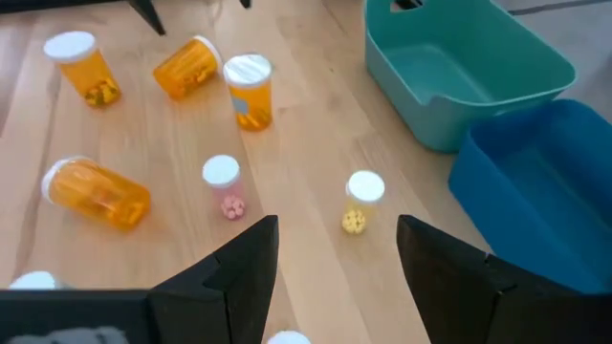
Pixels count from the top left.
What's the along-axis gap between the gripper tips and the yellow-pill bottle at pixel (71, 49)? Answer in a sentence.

Moving straight along its axis, the tool tip reaches the level of the yellow-pill bottle at pixel (71, 49) after 22.4cm.

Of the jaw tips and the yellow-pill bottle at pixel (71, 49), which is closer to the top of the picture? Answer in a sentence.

The yellow-pill bottle at pixel (71, 49) is nearer the top of the picture than the jaw tips.

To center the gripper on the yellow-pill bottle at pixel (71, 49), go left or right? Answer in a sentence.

Relative to the gripper, the yellow-pill bottle at pixel (71, 49) is on the left.

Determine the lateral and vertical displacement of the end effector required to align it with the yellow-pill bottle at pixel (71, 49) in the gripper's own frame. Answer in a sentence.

The alignment correction needed for the yellow-pill bottle at pixel (71, 49) in the gripper frame is 24.0cm to the left and 6.5cm up.

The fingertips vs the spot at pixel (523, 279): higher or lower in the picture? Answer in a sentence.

The fingertips are higher in the picture.

